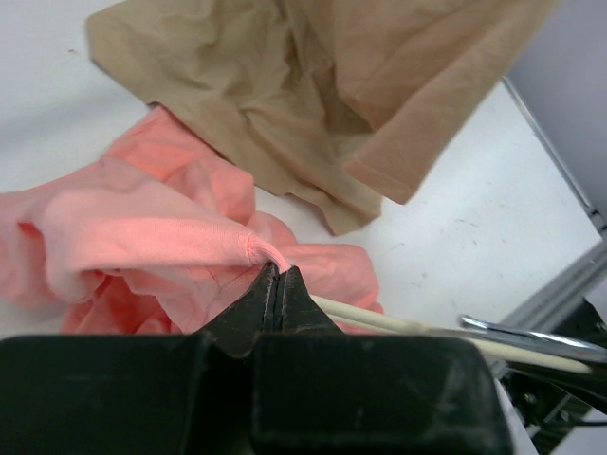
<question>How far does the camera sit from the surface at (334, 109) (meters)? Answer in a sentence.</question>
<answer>The range from the camera to the surface at (334, 109) is 0.494 meters.</answer>
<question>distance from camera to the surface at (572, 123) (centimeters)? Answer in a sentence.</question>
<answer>The distance from the camera to the surface at (572, 123) is 61.7 centimeters.</answer>
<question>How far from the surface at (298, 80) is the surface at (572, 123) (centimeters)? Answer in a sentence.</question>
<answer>In the real scene, the surface at (572, 123) and the surface at (298, 80) are separated by 48.0 centimeters, point to point.</answer>
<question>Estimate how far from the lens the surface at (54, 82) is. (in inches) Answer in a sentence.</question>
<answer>Looking through the camera, the surface at (54, 82) is about 15.9 inches away.</answer>
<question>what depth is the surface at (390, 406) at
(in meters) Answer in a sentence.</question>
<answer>The camera sees the surface at (390, 406) at a depth of 0.031 meters.</answer>
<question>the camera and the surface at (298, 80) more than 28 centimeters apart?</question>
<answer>yes</answer>
